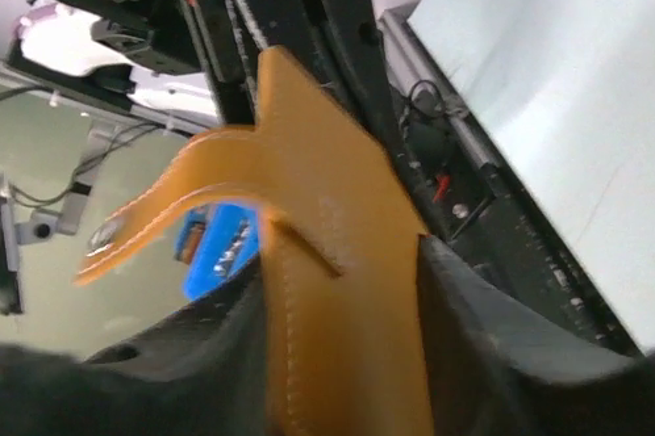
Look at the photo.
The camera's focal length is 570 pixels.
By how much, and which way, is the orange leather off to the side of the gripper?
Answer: 1.2 cm to the left
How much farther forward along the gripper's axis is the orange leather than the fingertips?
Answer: 0.8 cm
